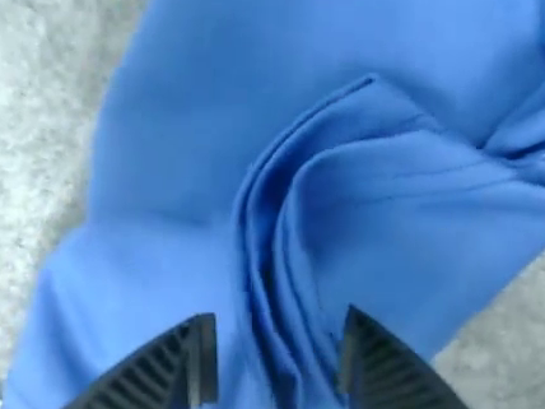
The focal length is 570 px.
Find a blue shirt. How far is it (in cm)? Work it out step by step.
Location: (354, 116)
Edges: (98, 117), (527, 263)
Span in pixels = sqrt((527 - 98)^2 + (263 - 117)^2) = 453 px
Real span: about 12.6 cm
Depth = focal length * real span / span in pixels = 570 * 12.6 / 453 = 15.9 cm
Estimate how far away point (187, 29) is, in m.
0.163
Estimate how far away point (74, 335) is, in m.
0.158
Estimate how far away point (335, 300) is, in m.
0.154
